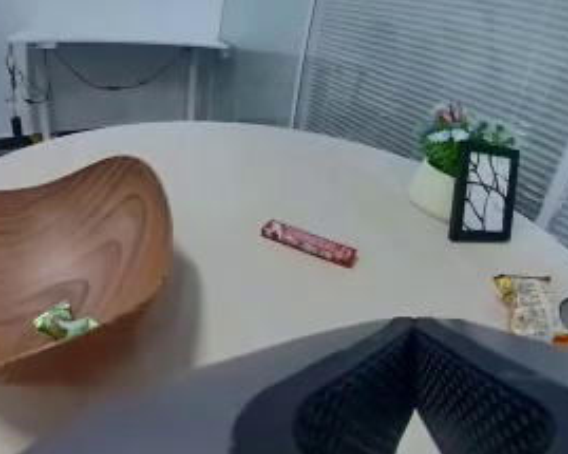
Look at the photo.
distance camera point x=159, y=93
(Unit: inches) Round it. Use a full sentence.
The range from the camera to point x=159, y=93 is 79 in.

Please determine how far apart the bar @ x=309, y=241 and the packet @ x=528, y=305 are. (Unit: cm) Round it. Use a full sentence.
The real-world distance between the bar @ x=309, y=241 and the packet @ x=528, y=305 is approximately 26 cm.

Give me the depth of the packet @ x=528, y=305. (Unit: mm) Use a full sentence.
The camera is separated from the packet @ x=528, y=305 by 267 mm.

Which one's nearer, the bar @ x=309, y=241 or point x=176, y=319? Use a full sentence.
Looking at the bar @ x=309, y=241 and point x=176, y=319, the camera sits closer to point x=176, y=319.

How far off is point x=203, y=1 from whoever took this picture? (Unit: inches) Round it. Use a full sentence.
The distance from the camera to point x=203, y=1 is 70 in.

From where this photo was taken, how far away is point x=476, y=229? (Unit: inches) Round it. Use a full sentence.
The camera is separated from point x=476, y=229 by 16 in.

